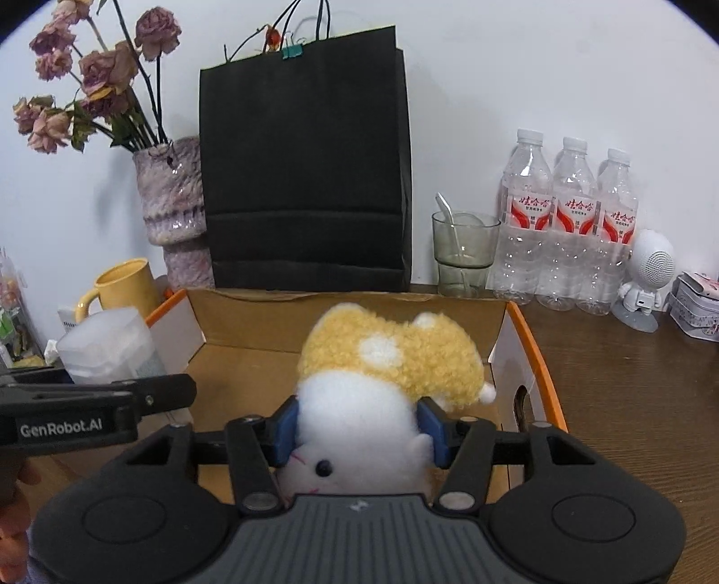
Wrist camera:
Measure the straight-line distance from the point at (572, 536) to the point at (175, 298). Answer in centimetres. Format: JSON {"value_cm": 35.3}
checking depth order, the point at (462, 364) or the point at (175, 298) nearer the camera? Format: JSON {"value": "point at (462, 364)"}
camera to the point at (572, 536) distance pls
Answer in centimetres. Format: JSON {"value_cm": 4.0}
